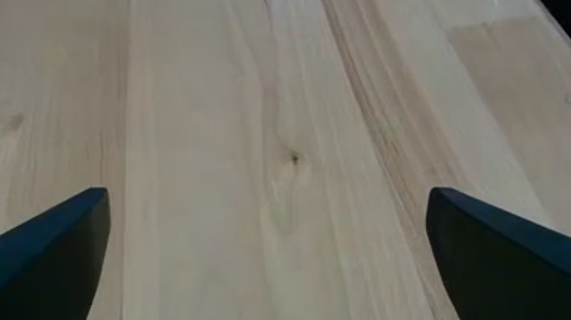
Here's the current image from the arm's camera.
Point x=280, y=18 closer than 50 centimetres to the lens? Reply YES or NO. YES
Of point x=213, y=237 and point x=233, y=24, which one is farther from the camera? point x=233, y=24
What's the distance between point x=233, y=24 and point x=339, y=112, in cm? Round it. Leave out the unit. 7
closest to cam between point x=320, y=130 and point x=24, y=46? point x=320, y=130
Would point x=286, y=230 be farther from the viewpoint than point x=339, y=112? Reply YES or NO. NO
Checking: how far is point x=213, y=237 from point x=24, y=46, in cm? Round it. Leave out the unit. 14
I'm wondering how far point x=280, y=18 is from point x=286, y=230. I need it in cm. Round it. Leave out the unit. 11
